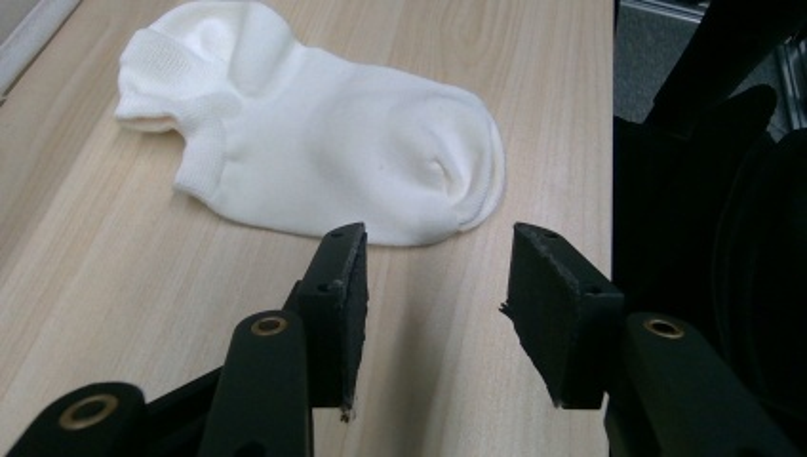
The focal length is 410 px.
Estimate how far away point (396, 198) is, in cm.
15.9
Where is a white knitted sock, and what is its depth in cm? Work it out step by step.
Position in the image: (332, 141)
Edges: (122, 59), (488, 214)
Size in pixels = sqrt((488 - 122)^2 + (214 - 59)^2) = 397 px
Physical size: about 15.5 cm
Depth = focal length * physical size / size in pixels = 410 * 15.5 / 397 = 16.0 cm
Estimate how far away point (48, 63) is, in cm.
17.2
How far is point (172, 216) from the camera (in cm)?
15.2
